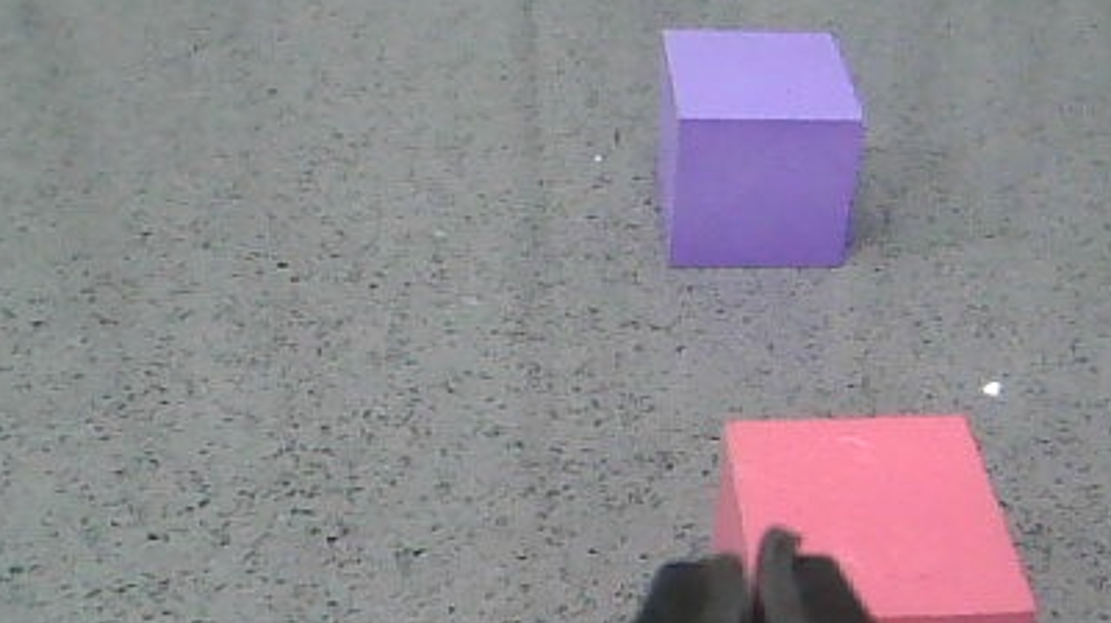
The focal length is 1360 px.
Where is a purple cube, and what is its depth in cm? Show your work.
Pixel: (763, 123)
Edge pixels: (761, 34), (761, 264)
Apparent size = 264 - 34 = 230 px
True size: about 8.1 cm
Distance from the camera = focal length * true size / apparent size = 1360 * 8.1 / 230 = 47.9 cm
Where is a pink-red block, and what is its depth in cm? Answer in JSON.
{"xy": [882, 491], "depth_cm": 31.1}
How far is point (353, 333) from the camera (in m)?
0.429
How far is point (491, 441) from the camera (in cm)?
39.7
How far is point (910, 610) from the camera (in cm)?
28.4
